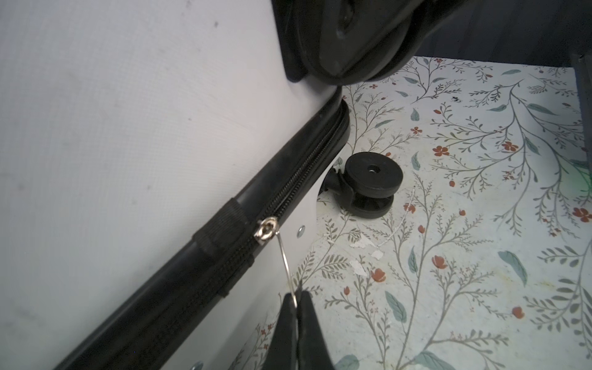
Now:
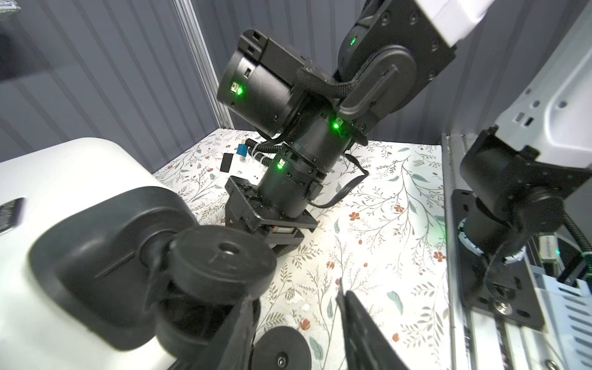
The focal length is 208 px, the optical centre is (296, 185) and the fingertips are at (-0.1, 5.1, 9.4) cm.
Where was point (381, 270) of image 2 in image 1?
[487, 222]
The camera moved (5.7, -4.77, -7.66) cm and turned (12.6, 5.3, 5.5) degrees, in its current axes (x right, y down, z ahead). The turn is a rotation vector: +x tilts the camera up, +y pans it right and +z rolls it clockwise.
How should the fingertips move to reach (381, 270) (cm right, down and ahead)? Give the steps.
In image 1: (487, 222)
Lens distortion: small
With the camera's turn undone = (487, 222) rotated by (-12.6, -5.3, -5.5) degrees = (468, 249)
Shift in x = 468 - 381 = 87 px
Pixels from centre = 468 - 296 = 172 px
Depth = (focal length * move right - pixels from centre * move ahead) / shift = (208 * 5.7 - 172 * (-7.66)) / 87 = (1185.6 - (-1317.52)) / 87 = 2503.12 / 87 = 28.8 cm
Right of the camera: about 11.8 cm
Down from the camera: about 11.1 cm
From the fingertips = (right, down, depth) - fingertips = (11.8, 11.1, 28.8) - (-0.1, 5.1, 9.4) = (11.9, 6.0, 19.4) cm
Would closing now pinch that exact spot? no
